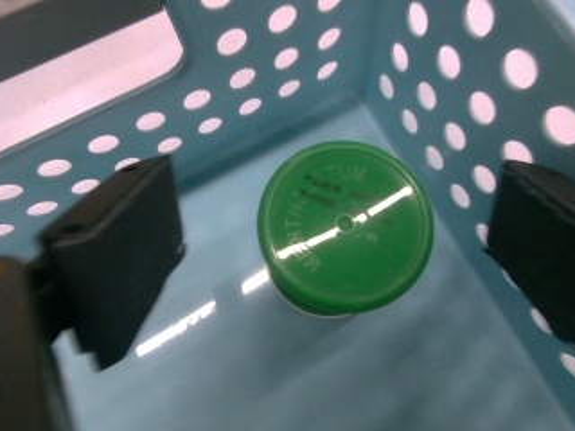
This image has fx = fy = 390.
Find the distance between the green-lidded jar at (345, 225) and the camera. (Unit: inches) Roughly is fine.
3
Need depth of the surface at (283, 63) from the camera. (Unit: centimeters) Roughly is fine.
12
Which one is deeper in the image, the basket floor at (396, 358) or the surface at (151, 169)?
basket floor at (396, 358)
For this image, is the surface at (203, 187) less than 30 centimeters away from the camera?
Yes.
